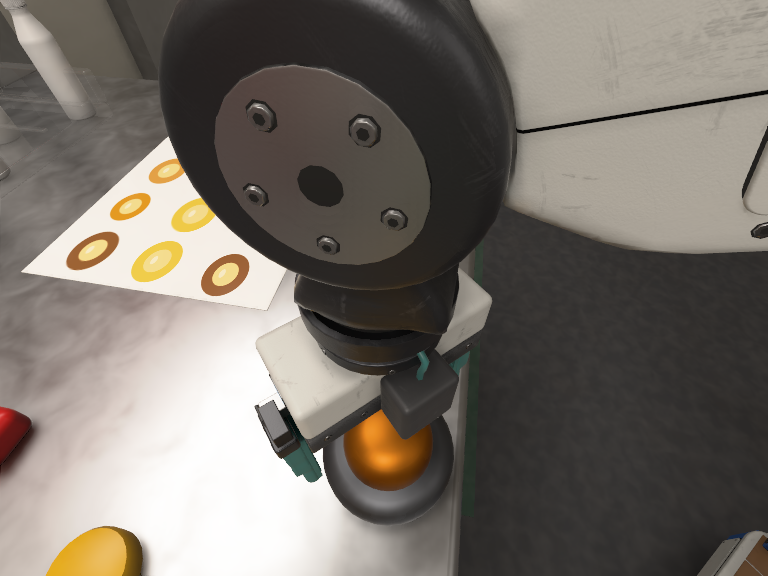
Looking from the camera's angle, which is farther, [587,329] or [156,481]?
[587,329]

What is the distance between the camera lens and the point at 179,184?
2.006ft

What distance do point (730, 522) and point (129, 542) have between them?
1.445m

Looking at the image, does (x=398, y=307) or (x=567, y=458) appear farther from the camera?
(x=567, y=458)

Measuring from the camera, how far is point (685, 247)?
8.1cm

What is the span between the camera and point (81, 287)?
476 mm

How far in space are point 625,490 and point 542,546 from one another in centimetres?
30.6

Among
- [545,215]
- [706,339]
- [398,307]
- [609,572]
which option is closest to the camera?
[545,215]

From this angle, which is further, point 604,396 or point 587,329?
point 587,329

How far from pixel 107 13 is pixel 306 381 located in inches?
72.20

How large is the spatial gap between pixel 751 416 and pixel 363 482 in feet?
5.074

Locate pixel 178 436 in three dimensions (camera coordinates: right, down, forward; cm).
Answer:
(-19.4, 14.0, 35.6)

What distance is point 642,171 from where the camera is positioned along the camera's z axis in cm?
7.1

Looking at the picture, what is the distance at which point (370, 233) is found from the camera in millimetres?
87

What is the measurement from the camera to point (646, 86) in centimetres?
6.1

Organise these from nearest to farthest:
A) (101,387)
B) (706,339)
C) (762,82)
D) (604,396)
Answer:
(762,82) → (101,387) → (604,396) → (706,339)

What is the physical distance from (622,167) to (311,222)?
0.065m

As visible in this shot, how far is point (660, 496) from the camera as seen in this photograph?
108.3cm

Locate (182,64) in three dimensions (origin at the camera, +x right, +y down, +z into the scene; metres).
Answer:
(-0.037, -0.041, 0.069)

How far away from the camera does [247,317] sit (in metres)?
0.444

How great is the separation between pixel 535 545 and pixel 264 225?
1.236 m

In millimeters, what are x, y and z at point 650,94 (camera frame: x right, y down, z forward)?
(43, -32, 62)

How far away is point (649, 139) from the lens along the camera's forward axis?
6.7cm
